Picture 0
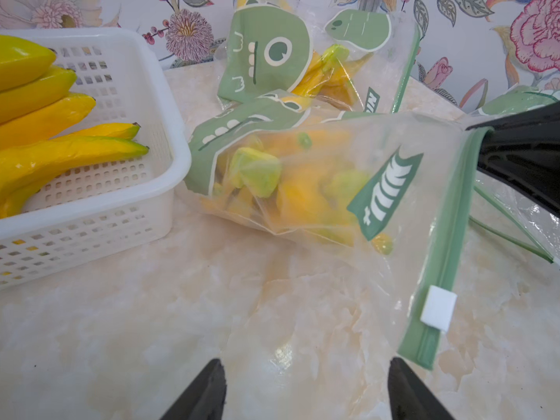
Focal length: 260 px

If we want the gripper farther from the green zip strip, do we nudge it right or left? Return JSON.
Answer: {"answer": "left"}
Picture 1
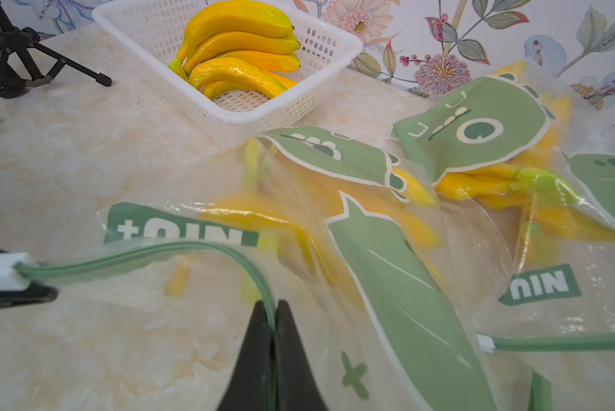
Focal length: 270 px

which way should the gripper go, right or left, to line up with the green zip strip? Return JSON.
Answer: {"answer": "right"}
